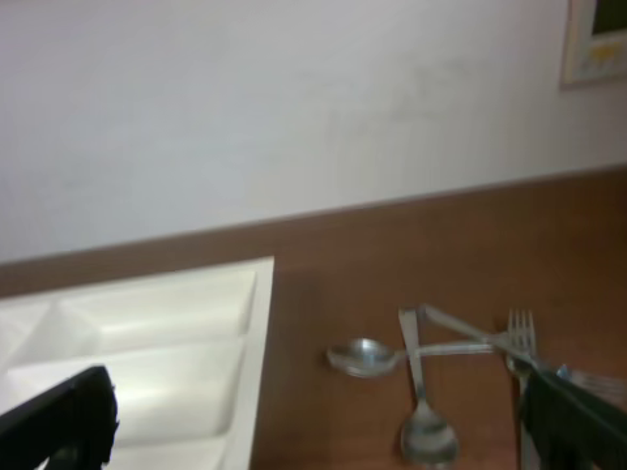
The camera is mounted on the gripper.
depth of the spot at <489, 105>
57.7 centimeters.
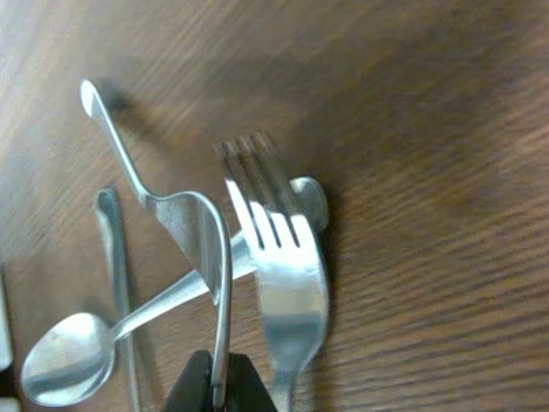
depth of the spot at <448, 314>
10.9 centimeters.
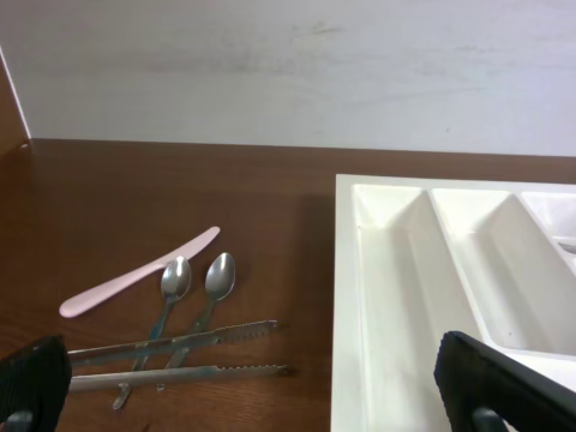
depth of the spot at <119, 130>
63.7 centimeters.
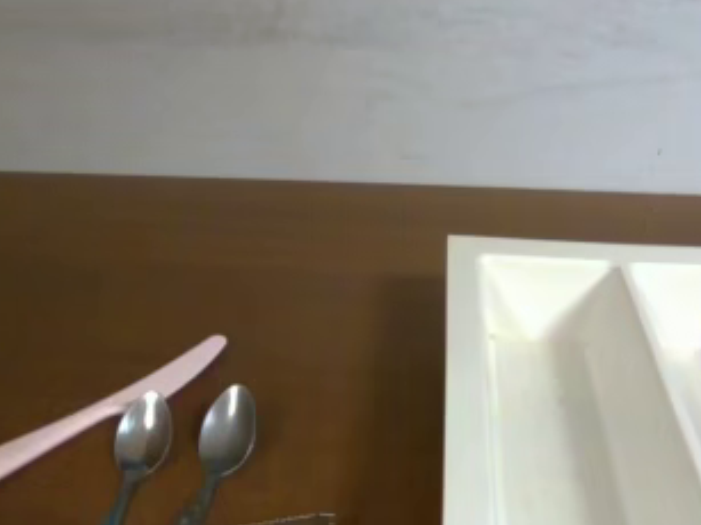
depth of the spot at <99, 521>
30.8 centimeters.
